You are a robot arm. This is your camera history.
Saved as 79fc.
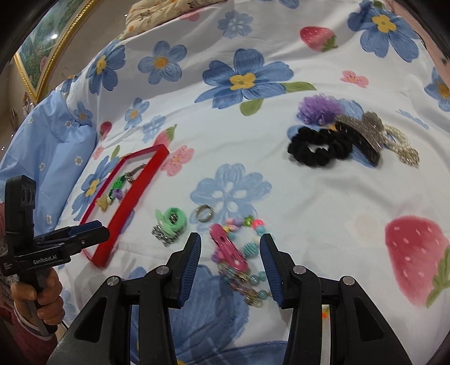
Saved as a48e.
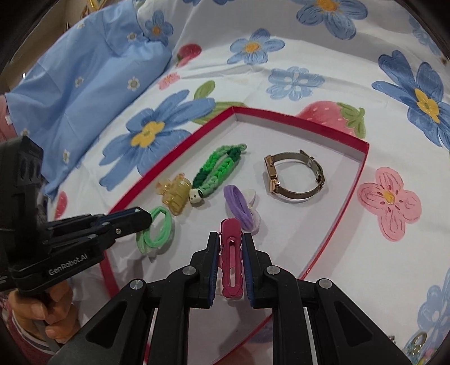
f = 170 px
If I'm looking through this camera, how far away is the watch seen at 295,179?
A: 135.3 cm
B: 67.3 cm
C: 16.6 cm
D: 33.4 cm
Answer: C
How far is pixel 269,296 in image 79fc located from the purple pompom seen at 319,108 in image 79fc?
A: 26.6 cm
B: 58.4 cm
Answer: A
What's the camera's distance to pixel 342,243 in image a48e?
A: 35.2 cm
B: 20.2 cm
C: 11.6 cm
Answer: C
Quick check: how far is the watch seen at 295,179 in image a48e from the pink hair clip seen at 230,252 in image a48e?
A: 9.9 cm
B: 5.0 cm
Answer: A
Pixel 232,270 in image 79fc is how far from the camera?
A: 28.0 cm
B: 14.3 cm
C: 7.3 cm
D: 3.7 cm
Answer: B
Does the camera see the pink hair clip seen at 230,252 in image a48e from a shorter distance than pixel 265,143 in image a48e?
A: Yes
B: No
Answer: A
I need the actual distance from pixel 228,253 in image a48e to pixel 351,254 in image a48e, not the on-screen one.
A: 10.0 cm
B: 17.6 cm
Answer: A
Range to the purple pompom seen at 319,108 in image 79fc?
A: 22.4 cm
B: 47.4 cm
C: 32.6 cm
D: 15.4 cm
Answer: A
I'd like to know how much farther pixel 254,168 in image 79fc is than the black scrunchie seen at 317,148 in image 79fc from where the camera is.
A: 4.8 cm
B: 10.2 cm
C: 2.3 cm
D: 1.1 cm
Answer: A
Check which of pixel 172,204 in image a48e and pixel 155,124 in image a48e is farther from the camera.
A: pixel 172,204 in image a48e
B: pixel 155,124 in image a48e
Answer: B
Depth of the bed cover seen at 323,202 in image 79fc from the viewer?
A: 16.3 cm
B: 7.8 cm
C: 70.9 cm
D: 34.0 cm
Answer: A
